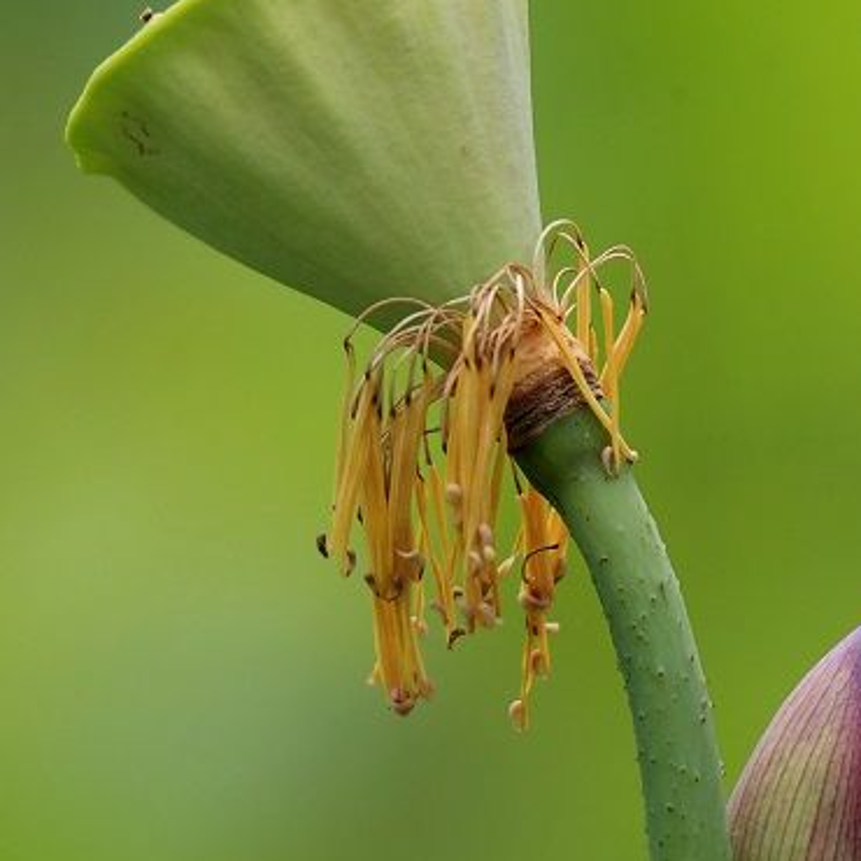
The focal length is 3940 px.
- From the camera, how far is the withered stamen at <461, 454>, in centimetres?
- 42.6 centimetres
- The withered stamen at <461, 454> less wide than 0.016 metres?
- no
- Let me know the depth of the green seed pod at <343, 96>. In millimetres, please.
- 403 millimetres
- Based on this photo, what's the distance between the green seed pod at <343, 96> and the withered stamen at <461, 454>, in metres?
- 0.044 metres
